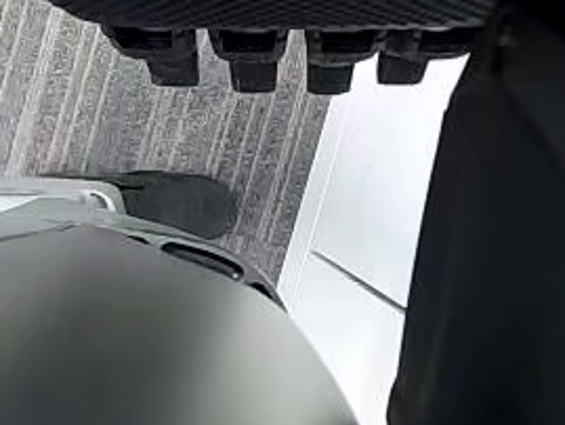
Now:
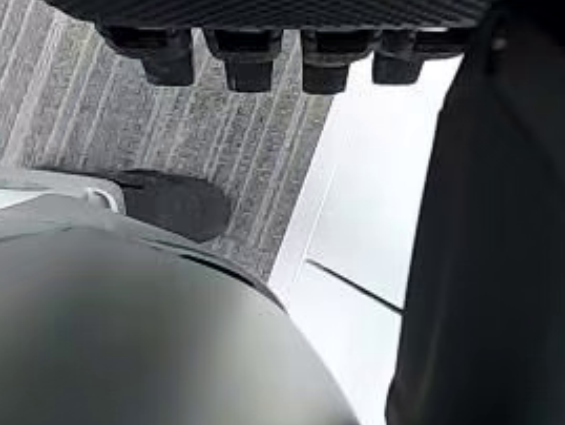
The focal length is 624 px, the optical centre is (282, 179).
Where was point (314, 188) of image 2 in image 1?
[318, 184]
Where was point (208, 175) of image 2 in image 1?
[212, 172]
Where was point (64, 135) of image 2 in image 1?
[65, 142]
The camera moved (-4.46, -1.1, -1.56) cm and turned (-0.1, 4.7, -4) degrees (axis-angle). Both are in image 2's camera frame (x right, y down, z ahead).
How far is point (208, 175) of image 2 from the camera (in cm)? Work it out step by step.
In image 1: (212, 172)
Lens distortion: small
With the camera's turn undone = (212, 172) rotated by (0.1, -4.7, 4) degrees = (160, 164)
Shift in x = 160 - 208 = -48 px
Pixels from centre = 160 - 282 = -122 px
Depth = (focal length * move right - pixels from centre * move ahead) / shift = (624 * (-4.46) - (-122) * (-1.56)) / (-48) = (-2783.04 - 190.32) / (-48) = -2973.36 / (-48) = 61.9 cm
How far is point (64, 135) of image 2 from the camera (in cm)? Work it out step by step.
In image 1: (65, 142)
Lens distortion: small
With the camera's turn undone = (65, 142) rotated by (0.1, -4.7, 4) degrees = (9, 122)
Shift in x = 9 - 64 = -55 px
Pixels from centre = 9 - 282 = -273 px
Depth = (focal length * move right - pixels from centre * move ahead) / shift = (624 * (-4.46) - (-273) * (-1.56)) / (-55) = (-2783.04 - 425.88) / (-55) = -3208.92 / (-55) = 58.3 cm
